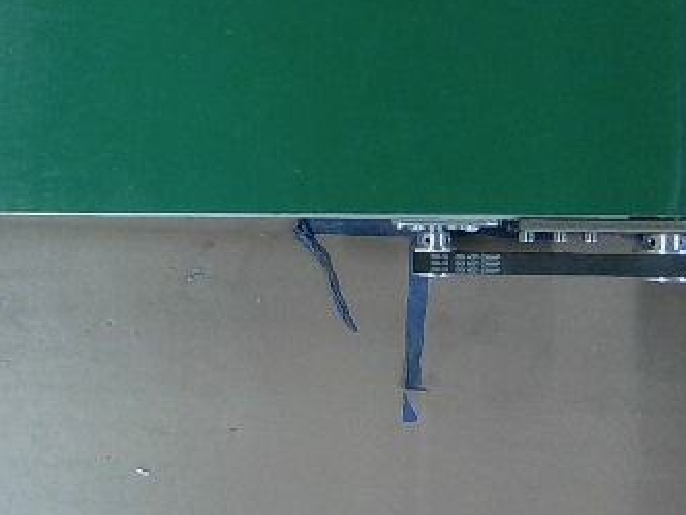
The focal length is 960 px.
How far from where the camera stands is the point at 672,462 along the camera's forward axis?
1.702 ft

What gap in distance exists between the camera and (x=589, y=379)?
51.6 cm

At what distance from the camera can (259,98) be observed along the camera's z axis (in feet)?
1.420

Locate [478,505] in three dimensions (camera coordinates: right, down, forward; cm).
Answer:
(6.9, 12.8, 51.4)

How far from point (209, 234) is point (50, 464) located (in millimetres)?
148

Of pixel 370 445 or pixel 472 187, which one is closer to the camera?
pixel 472 187

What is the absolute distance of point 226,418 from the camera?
50.6cm

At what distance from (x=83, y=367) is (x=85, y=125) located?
0.141 m

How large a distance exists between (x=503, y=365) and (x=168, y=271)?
0.593ft

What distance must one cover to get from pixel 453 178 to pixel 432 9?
0.253ft

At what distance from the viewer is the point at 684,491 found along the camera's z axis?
0.519m

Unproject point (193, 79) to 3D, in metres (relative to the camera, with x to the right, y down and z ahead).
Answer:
(-0.068, -0.081, 0.431)

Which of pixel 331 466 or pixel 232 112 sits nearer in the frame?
pixel 232 112

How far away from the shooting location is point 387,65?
436mm

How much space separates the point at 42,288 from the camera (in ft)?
1.637

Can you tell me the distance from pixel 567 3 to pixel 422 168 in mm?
98

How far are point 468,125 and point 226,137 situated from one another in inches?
4.28

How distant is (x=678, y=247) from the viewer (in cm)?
44.2

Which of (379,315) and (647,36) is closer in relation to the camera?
(647,36)

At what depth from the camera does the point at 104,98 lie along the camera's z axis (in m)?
0.429

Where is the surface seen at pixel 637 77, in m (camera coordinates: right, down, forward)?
(0.130, -0.080, 0.443)
